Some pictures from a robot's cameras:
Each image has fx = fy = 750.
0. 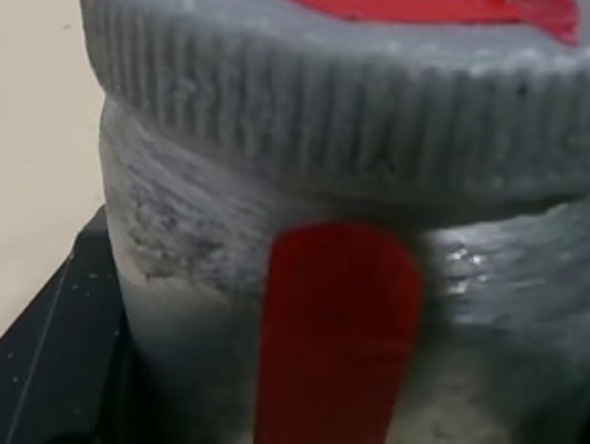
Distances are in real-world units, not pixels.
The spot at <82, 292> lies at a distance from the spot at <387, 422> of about 3.0 cm.
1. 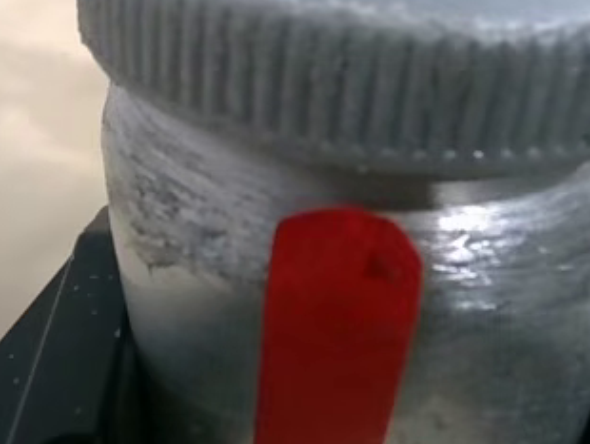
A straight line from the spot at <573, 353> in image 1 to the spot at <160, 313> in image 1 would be 3.3 cm long.
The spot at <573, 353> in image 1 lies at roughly 6.0 cm from the camera.
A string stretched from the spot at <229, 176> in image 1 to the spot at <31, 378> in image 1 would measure 2.4 cm.
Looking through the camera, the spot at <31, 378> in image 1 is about 6.2 cm away.
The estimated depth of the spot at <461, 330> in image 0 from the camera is 5.5 cm.
